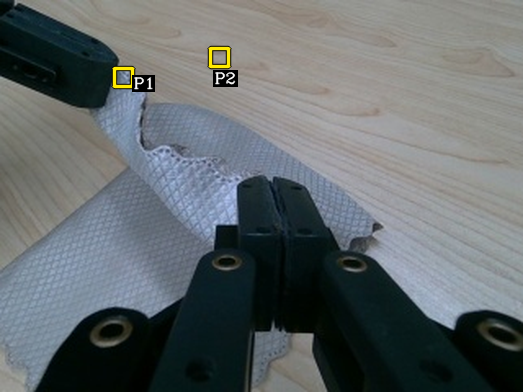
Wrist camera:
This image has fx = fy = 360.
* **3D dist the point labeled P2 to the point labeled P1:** 122 mm
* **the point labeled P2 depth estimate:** 250 mm
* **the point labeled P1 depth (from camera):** 141 mm
